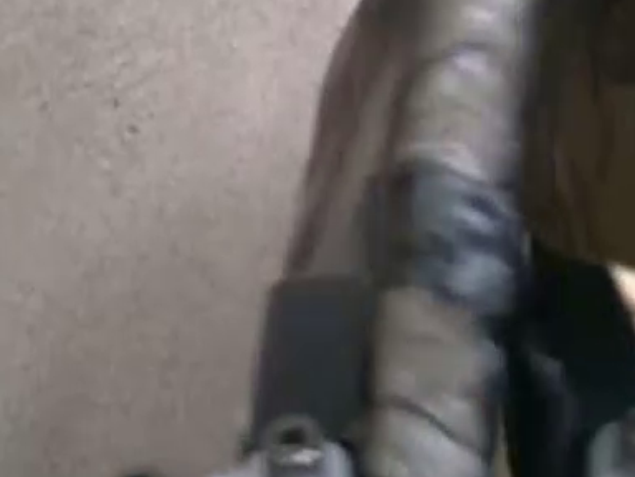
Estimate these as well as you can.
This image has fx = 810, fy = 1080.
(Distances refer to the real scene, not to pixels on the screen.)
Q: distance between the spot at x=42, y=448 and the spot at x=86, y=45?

13.5 cm

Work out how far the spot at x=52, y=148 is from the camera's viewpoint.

35.6 cm

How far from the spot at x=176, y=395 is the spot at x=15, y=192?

9.4 cm

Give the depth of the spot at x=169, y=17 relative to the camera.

37.8 cm

